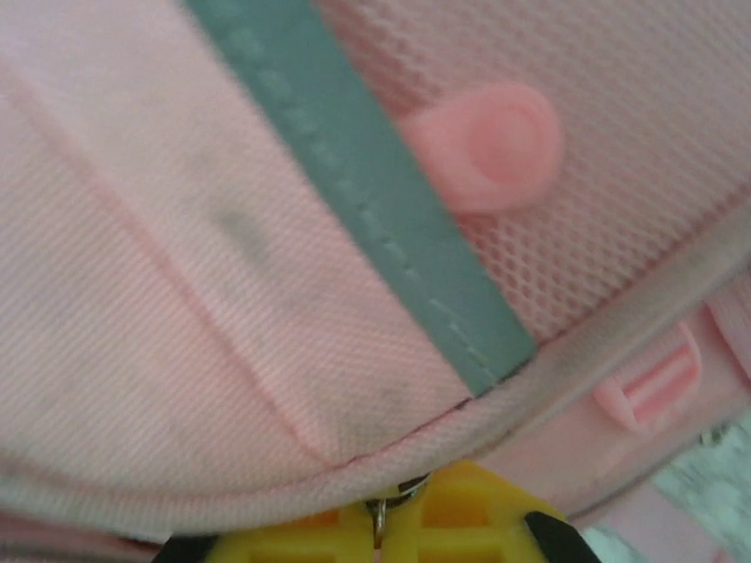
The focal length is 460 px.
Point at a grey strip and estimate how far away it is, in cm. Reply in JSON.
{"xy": [376, 198], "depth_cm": 5.7}
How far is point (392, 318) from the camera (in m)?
0.06
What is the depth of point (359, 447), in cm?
6.1
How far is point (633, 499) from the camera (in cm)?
20.3
